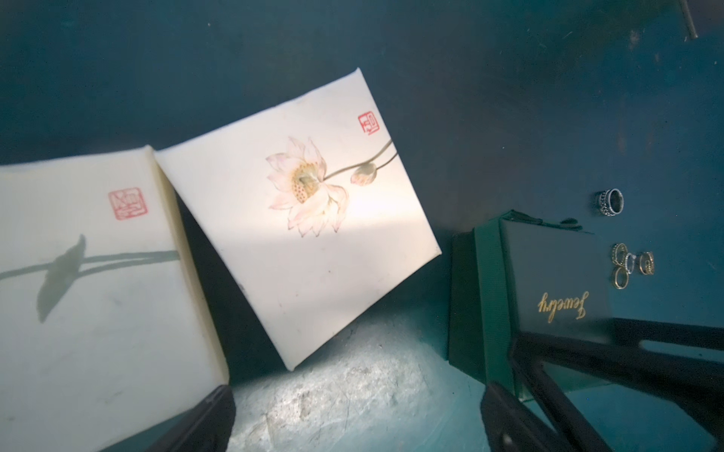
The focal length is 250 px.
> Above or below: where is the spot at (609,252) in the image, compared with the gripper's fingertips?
Above
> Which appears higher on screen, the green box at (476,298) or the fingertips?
The green box at (476,298)
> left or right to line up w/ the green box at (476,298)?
Right
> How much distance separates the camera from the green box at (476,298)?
Approx. 14.7 cm
